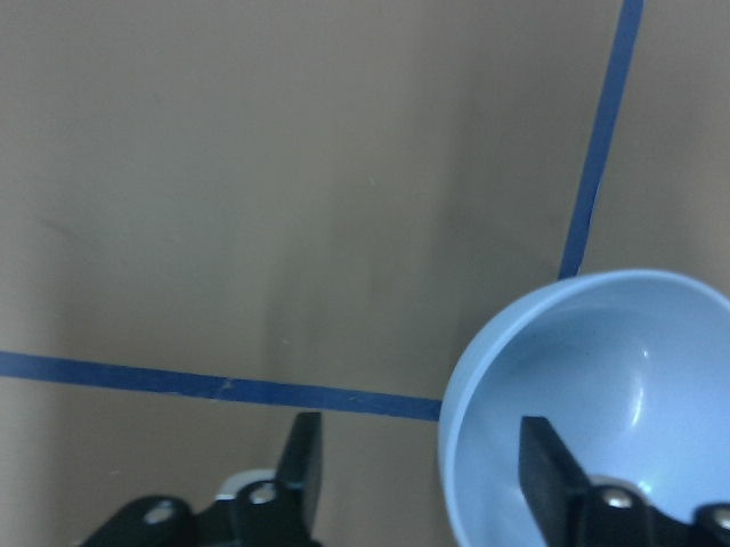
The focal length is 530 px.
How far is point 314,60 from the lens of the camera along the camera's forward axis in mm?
231

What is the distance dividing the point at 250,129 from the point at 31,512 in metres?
0.202

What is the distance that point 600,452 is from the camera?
0.881 feet

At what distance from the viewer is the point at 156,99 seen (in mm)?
224

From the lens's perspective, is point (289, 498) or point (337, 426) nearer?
point (289, 498)

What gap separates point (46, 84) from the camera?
21.7 cm

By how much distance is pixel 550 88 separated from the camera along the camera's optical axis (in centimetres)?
24.9

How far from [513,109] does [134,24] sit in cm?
17.0

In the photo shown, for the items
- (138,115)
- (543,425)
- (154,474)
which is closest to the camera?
(543,425)

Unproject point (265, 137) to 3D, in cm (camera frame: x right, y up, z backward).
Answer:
(-4.5, 6.1, -23.3)

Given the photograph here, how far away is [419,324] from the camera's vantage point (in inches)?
10.10

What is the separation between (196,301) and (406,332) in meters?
0.099

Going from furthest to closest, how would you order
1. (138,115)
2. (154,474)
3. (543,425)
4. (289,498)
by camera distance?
(154,474), (138,115), (543,425), (289,498)

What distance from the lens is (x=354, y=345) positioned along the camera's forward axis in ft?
0.831

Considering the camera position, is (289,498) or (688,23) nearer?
(289,498)

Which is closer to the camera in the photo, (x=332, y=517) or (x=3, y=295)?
(x=3, y=295)

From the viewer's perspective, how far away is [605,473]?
0.866ft

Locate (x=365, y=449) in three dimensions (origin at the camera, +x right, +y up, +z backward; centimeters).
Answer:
(-0.1, -8.6, -26.3)

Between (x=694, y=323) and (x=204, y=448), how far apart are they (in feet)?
0.748

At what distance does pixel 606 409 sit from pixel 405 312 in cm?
11.6

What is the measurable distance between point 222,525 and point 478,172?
0.191 meters

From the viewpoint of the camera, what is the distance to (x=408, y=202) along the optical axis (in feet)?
0.811

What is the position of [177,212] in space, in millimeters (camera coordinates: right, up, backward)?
(-84, 28, -232)
